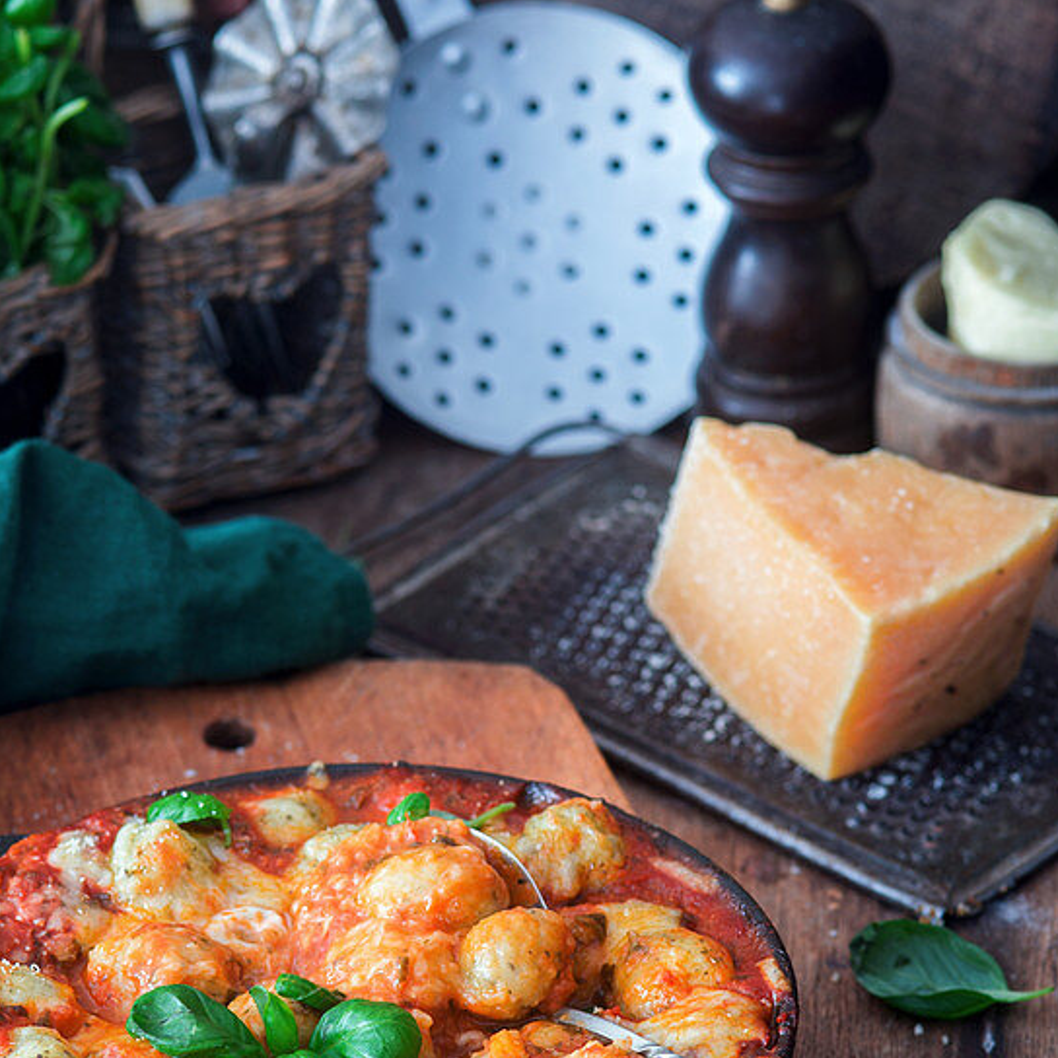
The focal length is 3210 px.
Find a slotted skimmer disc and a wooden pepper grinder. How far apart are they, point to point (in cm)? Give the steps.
Slotted skimmer disc: pixel (543, 230), depth ≈ 128.0 cm
Wooden pepper grinder: pixel (790, 203), depth ≈ 118.4 cm
Offset in the image plane ≈ 8.8 cm
Depth offset = 128.0 − 118.4 = 9.6 cm
Total distance = √(offset in the image plane² + depth offset²) = √(8.8² + 9.6²) = 13.0 cm
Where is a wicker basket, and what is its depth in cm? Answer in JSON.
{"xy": [12, 317], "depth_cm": 110.5}
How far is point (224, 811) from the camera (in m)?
0.921
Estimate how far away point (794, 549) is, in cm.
103.2
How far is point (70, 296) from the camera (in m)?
1.126
